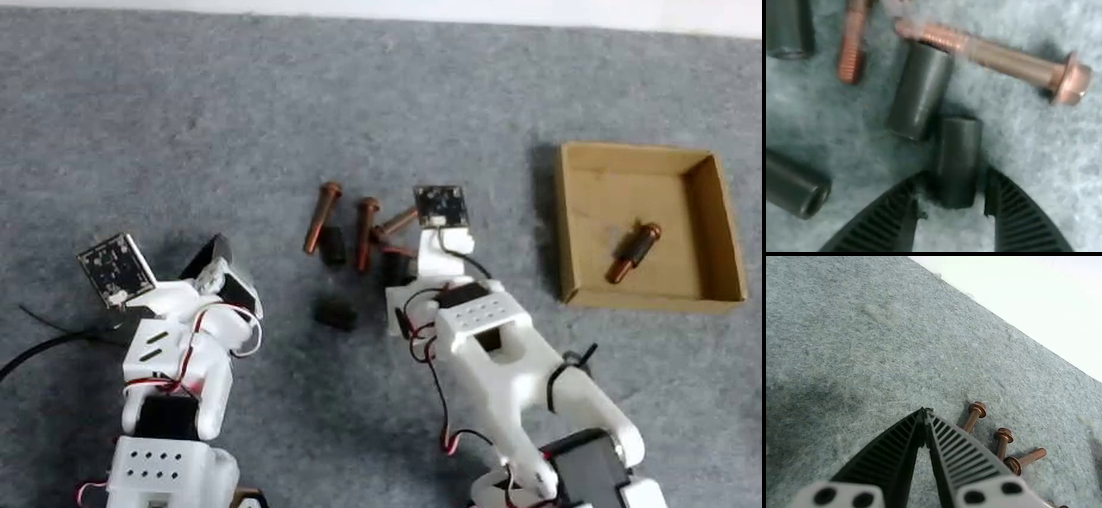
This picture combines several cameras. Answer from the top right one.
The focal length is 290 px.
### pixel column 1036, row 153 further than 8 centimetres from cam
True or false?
true

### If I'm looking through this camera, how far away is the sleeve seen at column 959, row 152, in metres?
approximately 0.108 metres

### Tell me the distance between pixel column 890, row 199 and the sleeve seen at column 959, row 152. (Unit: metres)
approximately 0.029 metres

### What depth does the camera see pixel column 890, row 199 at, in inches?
approximately 4.2 inches

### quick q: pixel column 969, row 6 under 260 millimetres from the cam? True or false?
true

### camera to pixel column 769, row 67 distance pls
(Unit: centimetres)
approximately 13.1 centimetres

